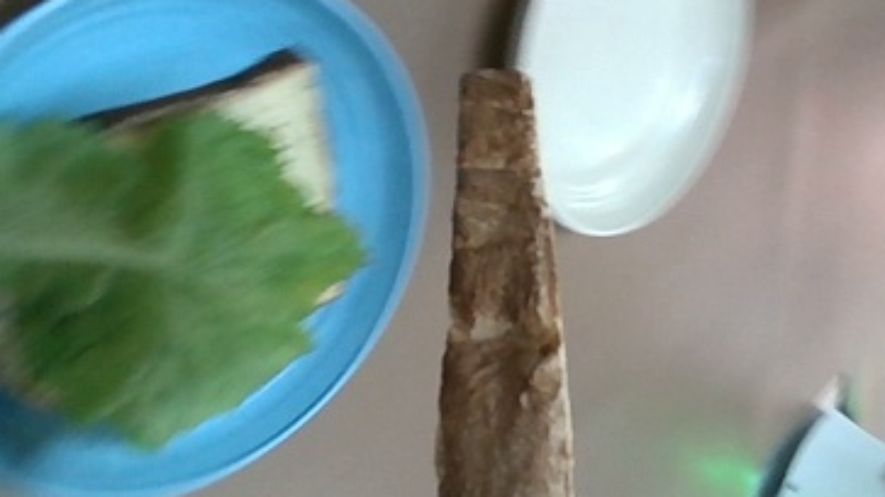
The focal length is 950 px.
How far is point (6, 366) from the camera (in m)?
0.308
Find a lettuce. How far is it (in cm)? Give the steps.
Pixel: (157, 259)
Edges: (22, 356), (195, 112)
Size in the image = √((195 - 22)² + (356 - 112)²) = 299 px
Actual size ≈ 9.7 cm
Depth = focal length · actual size / size in the image = 950 · 9.7 / 299 = 30.8 cm
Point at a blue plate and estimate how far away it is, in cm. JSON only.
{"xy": [162, 28], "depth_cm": 32.1}
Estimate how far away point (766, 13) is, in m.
0.659
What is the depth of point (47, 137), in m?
0.283
